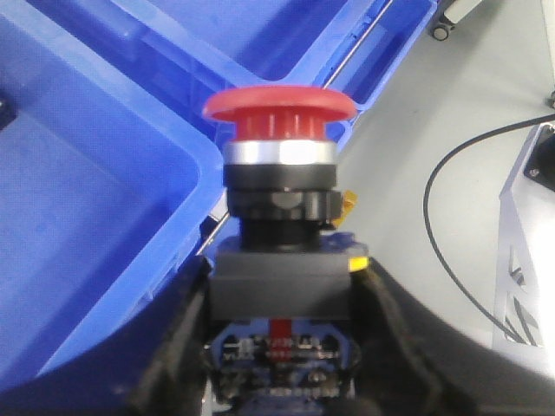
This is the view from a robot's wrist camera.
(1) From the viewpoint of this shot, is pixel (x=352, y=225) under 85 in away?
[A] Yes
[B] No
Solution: [A] Yes
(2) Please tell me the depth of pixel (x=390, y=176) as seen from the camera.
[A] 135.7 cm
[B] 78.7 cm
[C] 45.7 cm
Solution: [A] 135.7 cm
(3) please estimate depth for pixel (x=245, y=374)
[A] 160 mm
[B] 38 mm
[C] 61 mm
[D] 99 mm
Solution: [D] 99 mm
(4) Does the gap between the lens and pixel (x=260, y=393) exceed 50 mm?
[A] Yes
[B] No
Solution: [A] Yes
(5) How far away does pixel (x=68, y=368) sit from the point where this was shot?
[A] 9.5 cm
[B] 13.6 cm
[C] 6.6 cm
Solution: [C] 6.6 cm
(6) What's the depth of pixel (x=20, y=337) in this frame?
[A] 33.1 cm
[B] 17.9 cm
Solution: [A] 33.1 cm
